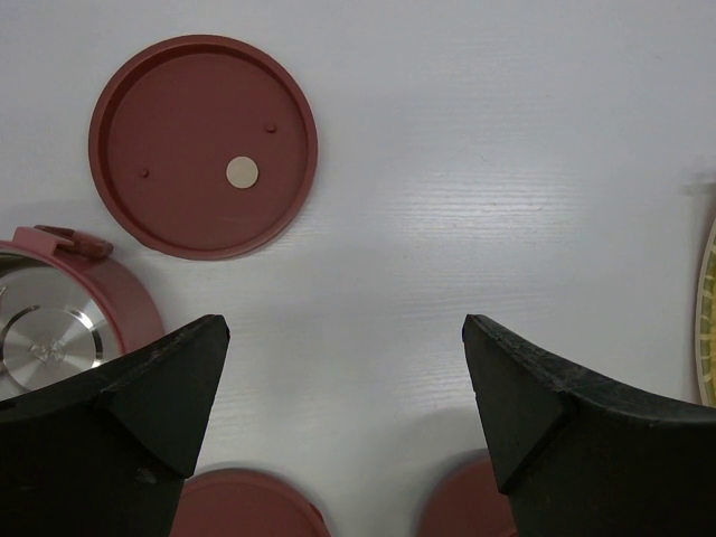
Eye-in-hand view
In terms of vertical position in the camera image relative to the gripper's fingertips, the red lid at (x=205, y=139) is further up.
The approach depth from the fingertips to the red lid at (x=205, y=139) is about 17 centimetres.
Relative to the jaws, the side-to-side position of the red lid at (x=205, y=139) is 10 centimetres to the left.
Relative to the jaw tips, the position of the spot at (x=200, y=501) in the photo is lower.
